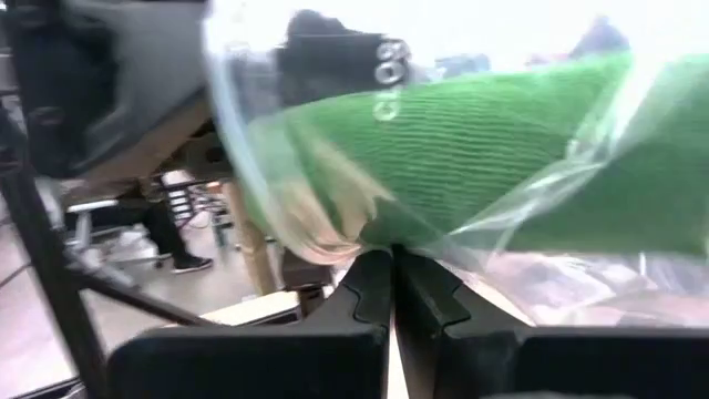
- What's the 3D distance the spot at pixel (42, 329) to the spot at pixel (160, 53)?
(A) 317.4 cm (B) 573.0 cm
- (A) 317.4 cm
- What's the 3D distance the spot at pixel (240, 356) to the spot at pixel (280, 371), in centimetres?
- 0.4 cm
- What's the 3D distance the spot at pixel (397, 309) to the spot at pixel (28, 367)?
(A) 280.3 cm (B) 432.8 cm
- (A) 280.3 cm
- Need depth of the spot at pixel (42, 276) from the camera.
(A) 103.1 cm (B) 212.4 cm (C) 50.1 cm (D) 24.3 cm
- (C) 50.1 cm
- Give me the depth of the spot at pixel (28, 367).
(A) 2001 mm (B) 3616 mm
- (A) 2001 mm
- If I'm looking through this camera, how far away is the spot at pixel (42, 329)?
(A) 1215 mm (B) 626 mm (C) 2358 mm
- (C) 2358 mm
